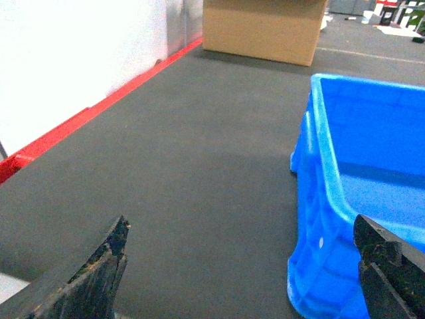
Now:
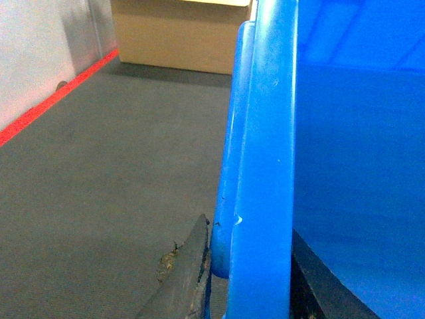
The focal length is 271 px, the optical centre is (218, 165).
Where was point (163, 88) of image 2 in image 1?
[241, 70]
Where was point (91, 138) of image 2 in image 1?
[190, 97]
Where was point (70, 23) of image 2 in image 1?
[170, 14]
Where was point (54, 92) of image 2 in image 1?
[154, 66]
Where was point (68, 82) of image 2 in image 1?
[162, 60]
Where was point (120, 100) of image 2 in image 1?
[207, 75]
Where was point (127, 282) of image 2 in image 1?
[236, 180]
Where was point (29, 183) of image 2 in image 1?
[150, 119]
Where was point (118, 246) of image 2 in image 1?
[224, 160]
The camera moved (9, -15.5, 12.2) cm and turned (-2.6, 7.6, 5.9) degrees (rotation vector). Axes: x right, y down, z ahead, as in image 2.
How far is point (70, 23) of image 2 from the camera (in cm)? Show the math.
Same point in image 1: (170, 14)
Lens distortion: small
Corrected for the turn = (170, 14) rotated by (2.6, -7.6, -5.9) degrees = (113, -1)
Parallax in x = 113 - 70 = 43 px
Pixels from centre = 113 - 218 = -105 px
Depth = (focal length · move right - pixels from centre · move ahead) / parallax = (271 · 9 - (-105) · 12.2) / 43 = (2439 - (-1281)) / 43 = 3720 / 43 = 86.5 cm
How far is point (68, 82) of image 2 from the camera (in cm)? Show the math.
Same point in image 1: (162, 60)
Lens distortion: small
Corrected for the turn = (162, 60) rotated by (2.6, -7.6, -5.9) degrees = (110, 50)
Parallax in x = 110 - 68 = 42 px
Pixels from centre = 110 - 218 = -108 px
Depth = (focal length · move right - pixels from centre · move ahead) / parallax = (271 · 9 - (-108) · 12.2) / 42 = (2439 - (-1317.6)) / 42 = 3756.6 / 42 = 89.4 cm
